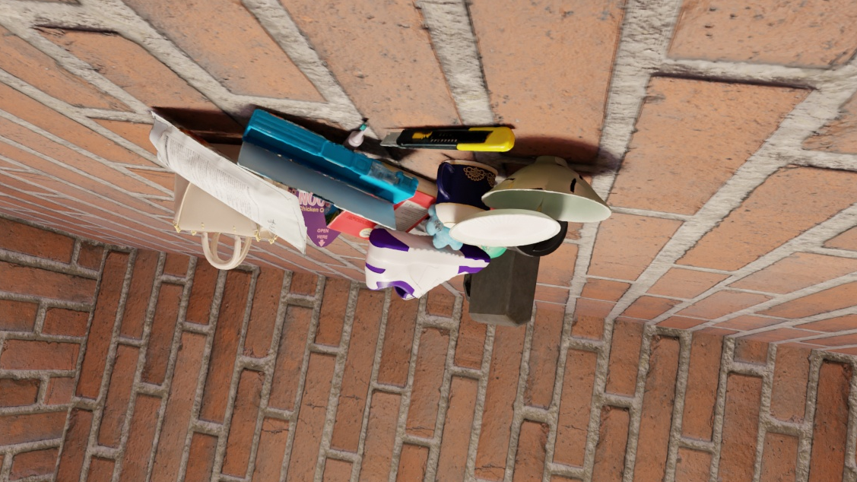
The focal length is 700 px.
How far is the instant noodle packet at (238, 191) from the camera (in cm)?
101.8
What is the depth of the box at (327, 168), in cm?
98.2
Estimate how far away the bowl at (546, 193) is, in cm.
92.6
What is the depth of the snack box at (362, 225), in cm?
114.8
